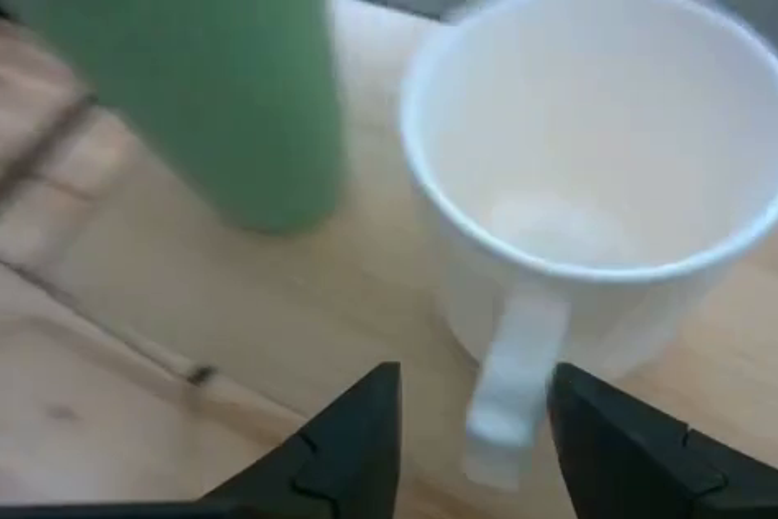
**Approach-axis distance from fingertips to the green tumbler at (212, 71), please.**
5.2 cm

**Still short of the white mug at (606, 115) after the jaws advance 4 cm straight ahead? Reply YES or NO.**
YES

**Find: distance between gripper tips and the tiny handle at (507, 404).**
0.5 cm

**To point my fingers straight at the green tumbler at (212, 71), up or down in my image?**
up

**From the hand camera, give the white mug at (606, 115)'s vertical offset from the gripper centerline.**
5.0 cm up

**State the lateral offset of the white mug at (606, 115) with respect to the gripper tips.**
3.8 cm to the right

